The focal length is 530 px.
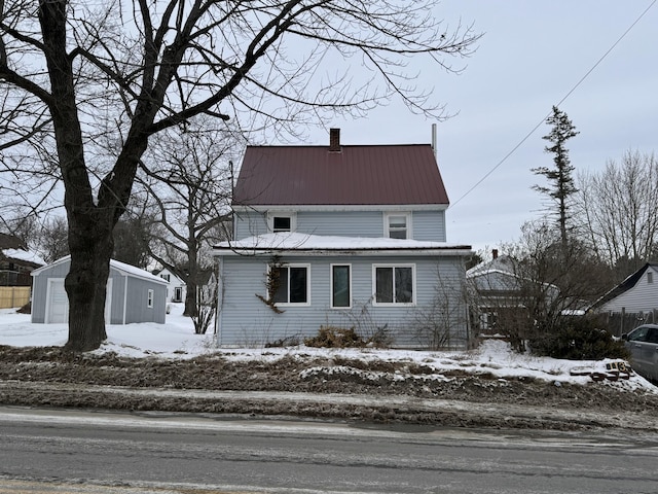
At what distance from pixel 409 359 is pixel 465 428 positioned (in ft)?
15.3

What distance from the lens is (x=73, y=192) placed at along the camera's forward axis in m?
12.7

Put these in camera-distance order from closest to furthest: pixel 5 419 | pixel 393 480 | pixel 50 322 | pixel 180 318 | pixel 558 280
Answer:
pixel 393 480
pixel 5 419
pixel 558 280
pixel 50 322
pixel 180 318

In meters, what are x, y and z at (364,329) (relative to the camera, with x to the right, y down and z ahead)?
(1.17, 2.73, 17.55)

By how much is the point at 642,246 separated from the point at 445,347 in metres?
30.7

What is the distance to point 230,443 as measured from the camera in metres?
6.24

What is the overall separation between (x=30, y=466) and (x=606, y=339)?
1197cm

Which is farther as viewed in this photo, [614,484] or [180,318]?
[180,318]

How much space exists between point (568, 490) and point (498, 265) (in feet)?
43.7

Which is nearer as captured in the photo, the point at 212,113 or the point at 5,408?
the point at 5,408

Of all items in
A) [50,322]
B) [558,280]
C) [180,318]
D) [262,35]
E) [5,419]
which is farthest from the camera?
[180,318]

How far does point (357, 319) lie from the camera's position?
17.7 metres

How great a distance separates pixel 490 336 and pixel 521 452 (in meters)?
10.3

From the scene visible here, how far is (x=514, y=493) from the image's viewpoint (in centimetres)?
469

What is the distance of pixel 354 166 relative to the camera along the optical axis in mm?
24094

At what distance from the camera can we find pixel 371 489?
4680mm

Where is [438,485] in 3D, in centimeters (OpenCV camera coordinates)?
(100, 218, 486)

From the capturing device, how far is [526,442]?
6.88 metres

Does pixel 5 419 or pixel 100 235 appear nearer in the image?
pixel 5 419

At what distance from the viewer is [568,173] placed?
4384 cm

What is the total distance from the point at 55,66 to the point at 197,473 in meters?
10.4

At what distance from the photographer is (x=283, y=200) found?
71.6 ft

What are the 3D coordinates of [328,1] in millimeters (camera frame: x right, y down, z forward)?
(-11, -5071, 10984)
